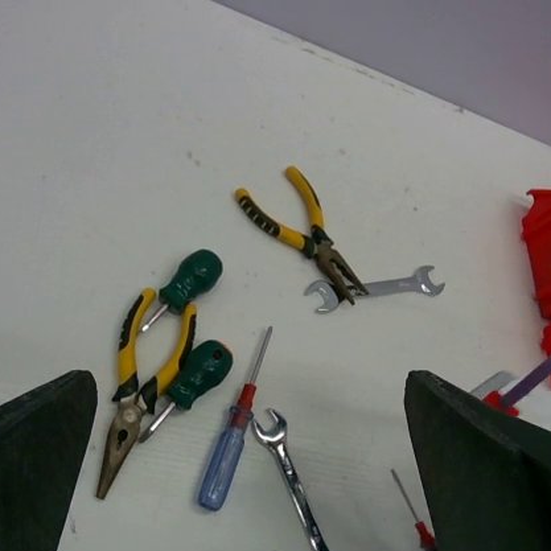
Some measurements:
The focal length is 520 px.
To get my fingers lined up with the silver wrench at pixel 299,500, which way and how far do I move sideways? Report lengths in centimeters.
Probably 3 cm right.

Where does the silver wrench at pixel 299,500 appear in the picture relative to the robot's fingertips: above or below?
In the picture, the silver wrench at pixel 299,500 is below the robot's fingertips.

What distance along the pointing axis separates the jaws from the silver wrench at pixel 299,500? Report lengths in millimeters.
Around 70 mm to go.

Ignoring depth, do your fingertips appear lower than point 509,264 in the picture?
Yes.

